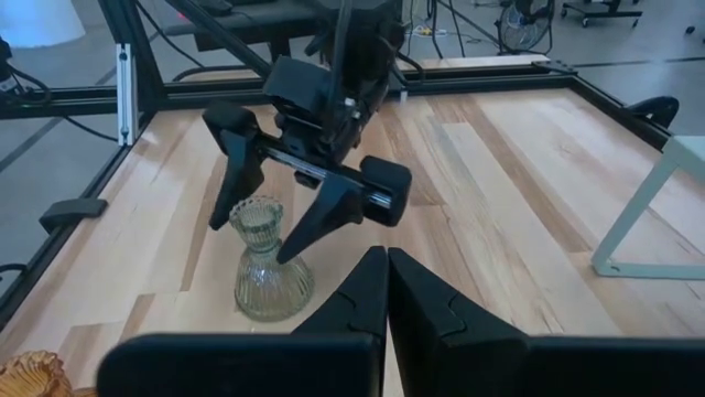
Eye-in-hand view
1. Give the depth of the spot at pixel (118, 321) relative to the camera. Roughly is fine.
Approximately 29 cm.
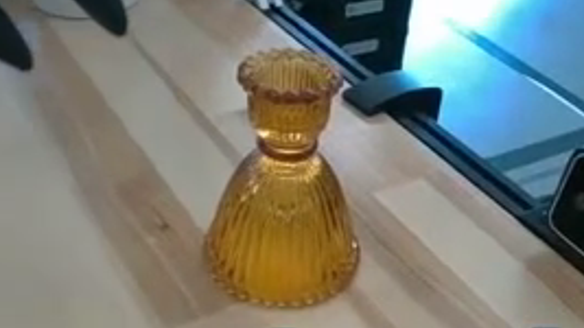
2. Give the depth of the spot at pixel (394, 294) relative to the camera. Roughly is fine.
Approximately 31 cm.
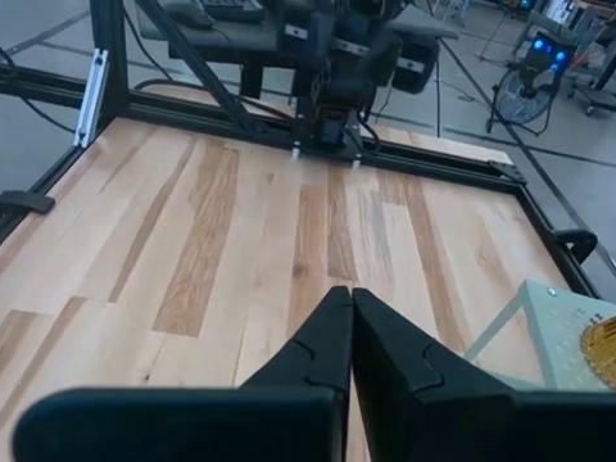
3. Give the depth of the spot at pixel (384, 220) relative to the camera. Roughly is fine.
Approximately 63 cm.
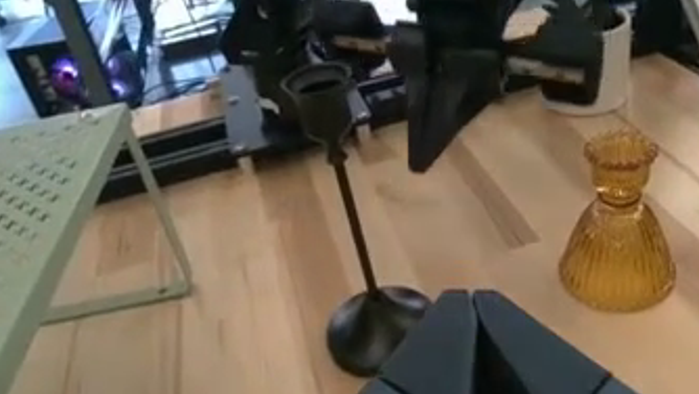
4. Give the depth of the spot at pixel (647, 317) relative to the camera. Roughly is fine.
Approximately 39 cm.
